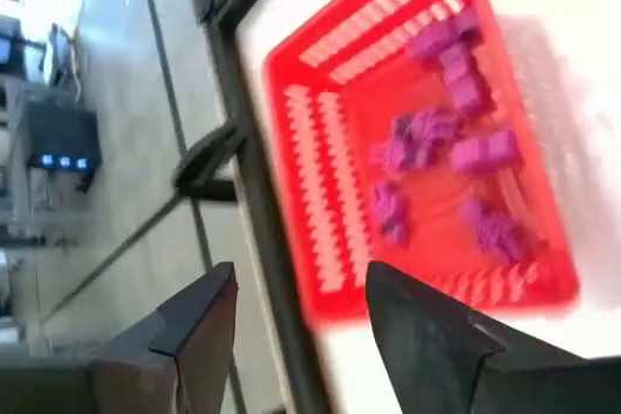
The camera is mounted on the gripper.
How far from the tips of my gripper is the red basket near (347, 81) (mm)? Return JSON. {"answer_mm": 157}
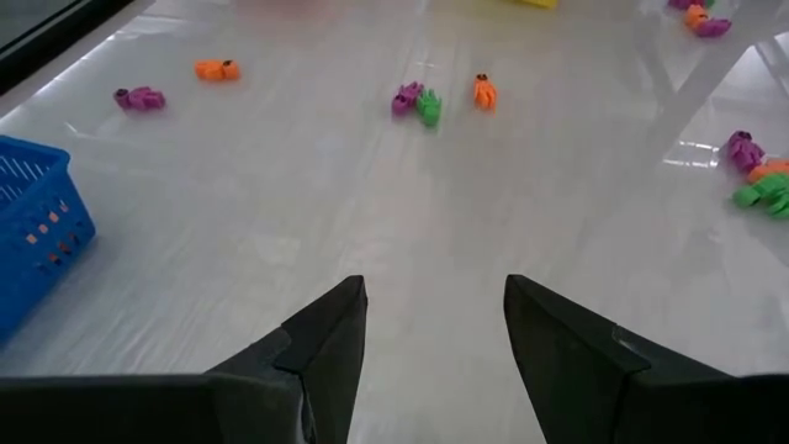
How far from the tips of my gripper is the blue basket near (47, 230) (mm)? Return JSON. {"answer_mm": 198}
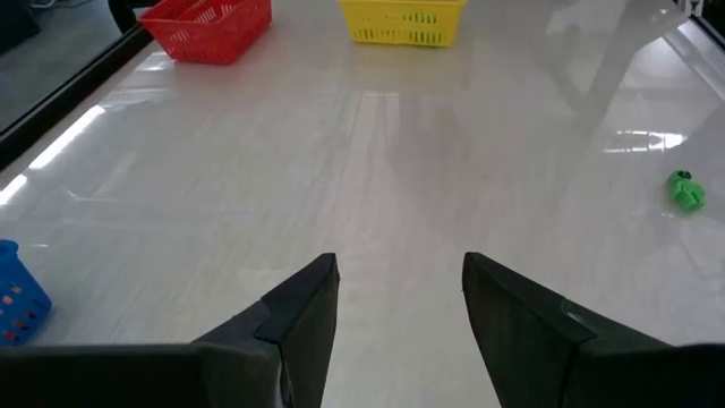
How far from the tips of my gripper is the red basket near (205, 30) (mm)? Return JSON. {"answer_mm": 424}
